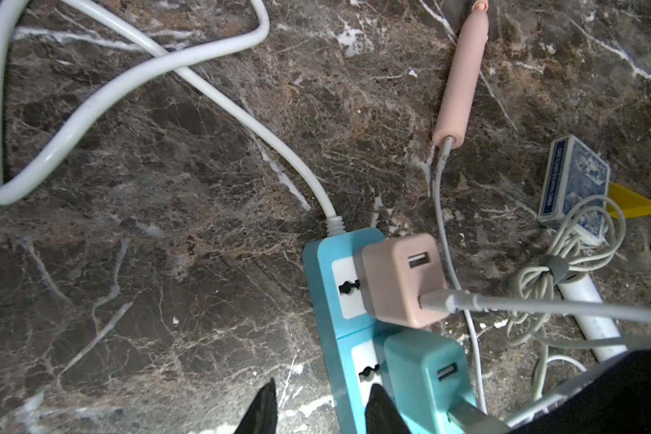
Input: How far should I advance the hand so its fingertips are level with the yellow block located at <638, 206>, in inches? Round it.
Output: 8 inches
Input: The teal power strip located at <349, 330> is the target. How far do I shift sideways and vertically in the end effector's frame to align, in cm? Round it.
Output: Right by 2 centimeters / down by 3 centimeters
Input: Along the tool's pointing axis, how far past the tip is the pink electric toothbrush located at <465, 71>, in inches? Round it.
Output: 9 inches
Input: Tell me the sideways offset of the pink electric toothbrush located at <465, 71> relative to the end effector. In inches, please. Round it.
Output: Right by 5 inches
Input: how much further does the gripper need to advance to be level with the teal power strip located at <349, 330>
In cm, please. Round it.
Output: 6 centimeters
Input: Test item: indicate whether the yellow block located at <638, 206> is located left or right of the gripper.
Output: Right
